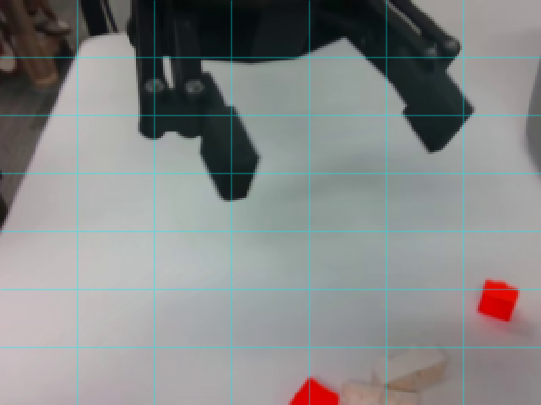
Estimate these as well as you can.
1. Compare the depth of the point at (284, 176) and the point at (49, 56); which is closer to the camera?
the point at (284, 176)
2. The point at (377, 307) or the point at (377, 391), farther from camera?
the point at (377, 307)
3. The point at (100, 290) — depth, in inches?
10.9 inches
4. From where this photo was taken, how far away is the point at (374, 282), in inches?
10.5 inches
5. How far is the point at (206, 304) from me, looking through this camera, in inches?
10.4 inches
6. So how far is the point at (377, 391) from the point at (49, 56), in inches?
82.5 inches
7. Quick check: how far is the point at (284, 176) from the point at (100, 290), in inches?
5.3 inches
